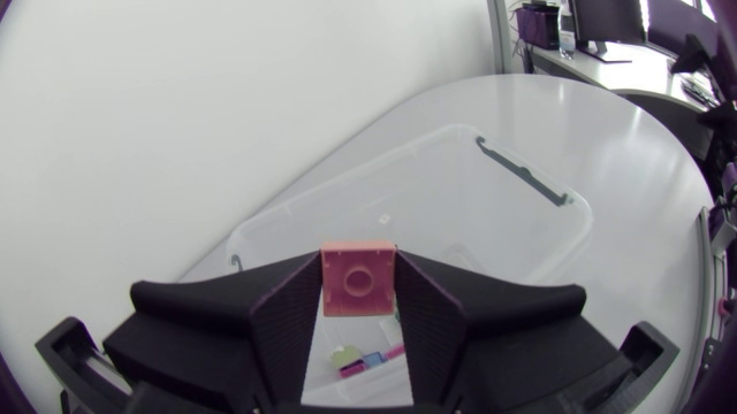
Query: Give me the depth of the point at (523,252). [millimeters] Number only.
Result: 307
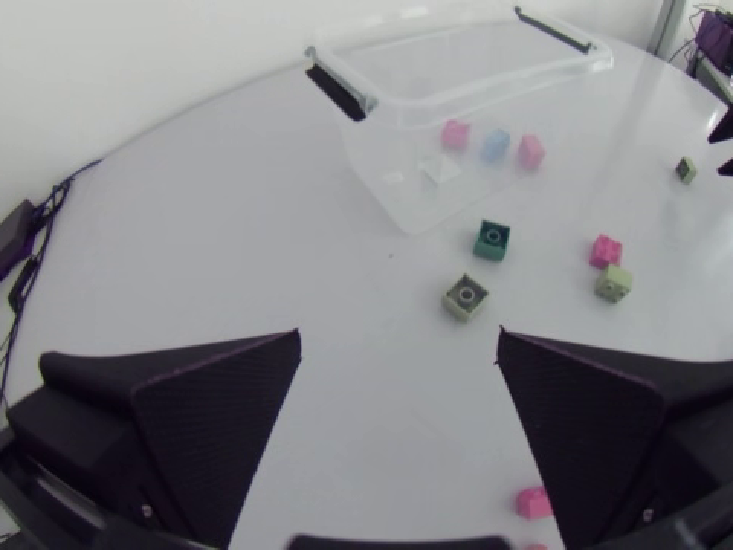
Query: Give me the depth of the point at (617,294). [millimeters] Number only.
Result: 279
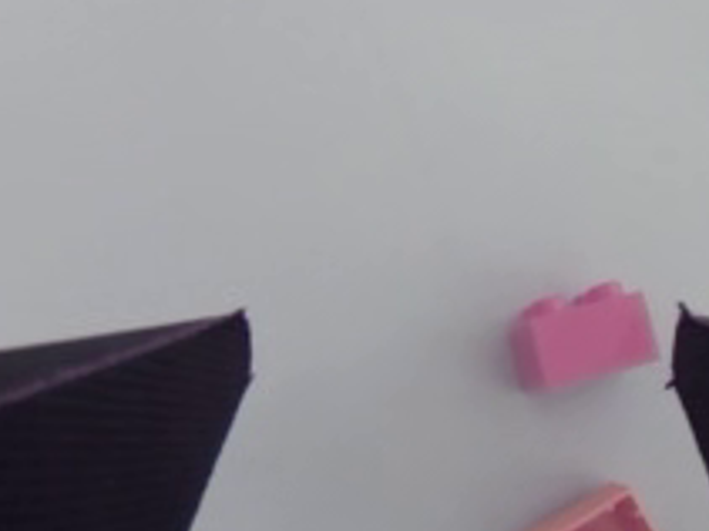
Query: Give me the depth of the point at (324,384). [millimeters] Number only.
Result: 218
